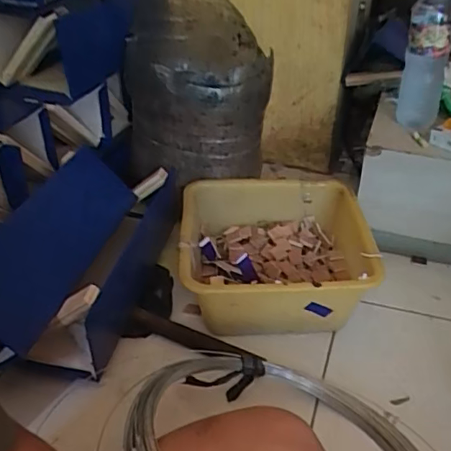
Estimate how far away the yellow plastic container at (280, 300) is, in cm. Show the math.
Endpoints: (178, 262), (383, 263)
Physical span ≈ 31.3 cm
Apparent span = √((383 - 178)² + (263 - 262)²) = 205 px
Focal length ≈ 530 px
Distance from the camera = focal length · physical span / apparent span = 530 · 31.3 / 205 = 80.9 cm
